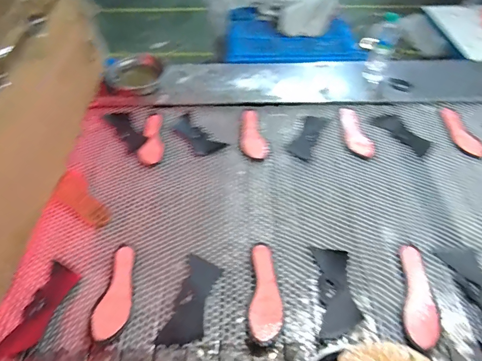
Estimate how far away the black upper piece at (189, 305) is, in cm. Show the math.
Endpoints: (202, 258), (169, 346)
Actual size ≈ 20.7 cm
Apparent size = sqrt((202 - 169)^2 + (346 - 258)^2) = 94 px
Focal length ≈ 360 px
Depth = focal length * actual size / apparent size = 360 * 20.7 / 94 = 79.3 cm
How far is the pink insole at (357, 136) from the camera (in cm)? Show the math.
Endpoints: (340, 108), (369, 158)
Actual size ≈ 18.8 cm
Apparent size = sqrt((369 - 340)^2 + (158 - 108)^2) = 58 px
Depth = focal length * actual size / apparent size = 360 * 18.8 / 58 = 116.7 cm
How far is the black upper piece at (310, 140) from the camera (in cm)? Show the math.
Endpoints: (316, 116), (295, 157)
Actual size ≈ 14.3 cm
Apparent size = sqrt((316 - 295)^2 + (157 - 116)^2) = 46 px
Depth = focal length * actual size / apparent size = 360 * 14.3 / 46 = 111.9 cm
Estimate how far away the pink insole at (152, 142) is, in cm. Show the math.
Endpoints: (161, 114), (146, 165)
Actual size ≈ 16.7 cm
Apparent size = sqrt((161 - 146)^2 + (165 - 114)^2) = 53 px
Depth = focal length * actual size / apparent size = 360 * 16.7 / 53 = 113.4 cm
